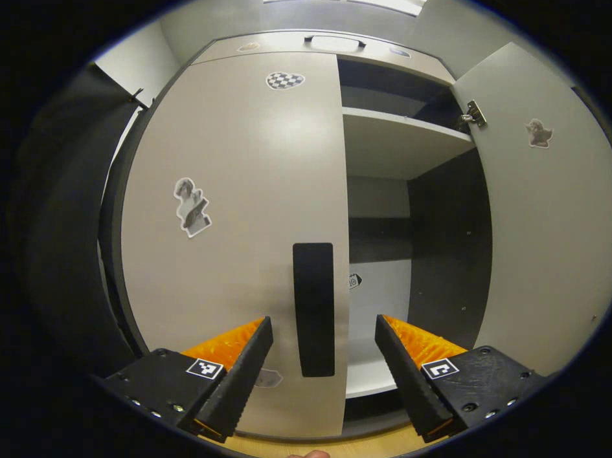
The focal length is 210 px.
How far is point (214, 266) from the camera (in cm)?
15.9
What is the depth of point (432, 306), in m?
0.39
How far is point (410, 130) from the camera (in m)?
0.25
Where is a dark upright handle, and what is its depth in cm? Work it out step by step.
Position in the image: (313, 309)
Opposite edges: (295, 310), (334, 309)
Apparent span = √((334 − 295)² + (310 − 309)²) = 39 px
Physical span ≈ 2.8 cm
Depth = focal length × physical span ÷ apparent span = 210 × 2.8 ÷ 39 = 15.1 cm
